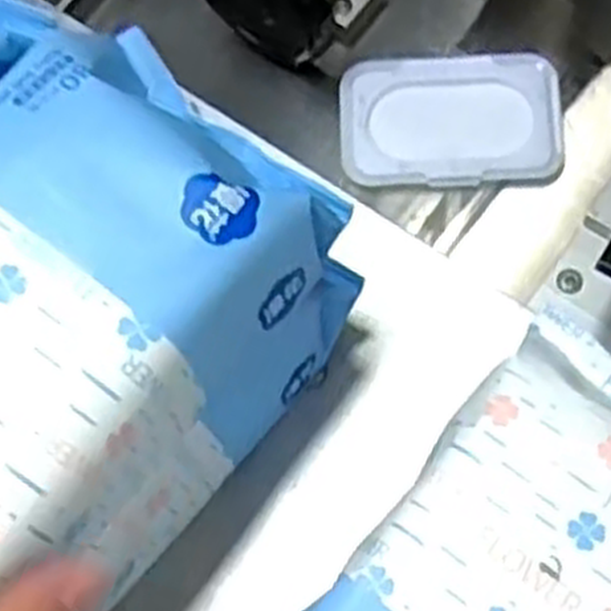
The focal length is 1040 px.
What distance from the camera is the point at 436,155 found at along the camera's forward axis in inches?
18.26

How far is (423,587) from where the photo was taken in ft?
0.96

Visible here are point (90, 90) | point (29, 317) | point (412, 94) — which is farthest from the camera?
point (412, 94)

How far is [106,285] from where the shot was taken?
0.28 m

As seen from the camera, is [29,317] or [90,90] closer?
[29,317]

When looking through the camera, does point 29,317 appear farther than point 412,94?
No

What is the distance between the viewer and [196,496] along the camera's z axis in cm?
35.0

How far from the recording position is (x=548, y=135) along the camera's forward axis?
46.3 cm

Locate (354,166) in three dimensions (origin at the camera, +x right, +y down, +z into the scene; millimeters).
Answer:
(22, -61, 467)

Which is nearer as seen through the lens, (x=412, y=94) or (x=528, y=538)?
(x=528, y=538)

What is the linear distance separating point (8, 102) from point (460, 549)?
0.18m

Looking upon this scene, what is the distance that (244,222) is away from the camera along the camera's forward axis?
286 millimetres

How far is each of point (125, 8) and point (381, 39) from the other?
122 mm

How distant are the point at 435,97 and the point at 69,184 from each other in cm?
23.1

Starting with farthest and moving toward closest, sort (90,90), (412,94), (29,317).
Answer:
(412,94), (90,90), (29,317)

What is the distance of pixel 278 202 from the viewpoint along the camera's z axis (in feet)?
0.95

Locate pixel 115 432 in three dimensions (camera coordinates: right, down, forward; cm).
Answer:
(-4.9, 3.3, 27.3)

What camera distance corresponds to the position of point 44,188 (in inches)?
11.30

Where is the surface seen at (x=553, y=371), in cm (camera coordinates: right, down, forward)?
(7.8, 2.1, 31.9)

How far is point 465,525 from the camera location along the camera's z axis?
0.30m

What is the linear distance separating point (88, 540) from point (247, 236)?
3.93 inches

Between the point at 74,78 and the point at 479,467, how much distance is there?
161 mm

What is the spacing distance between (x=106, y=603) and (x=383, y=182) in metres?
0.22
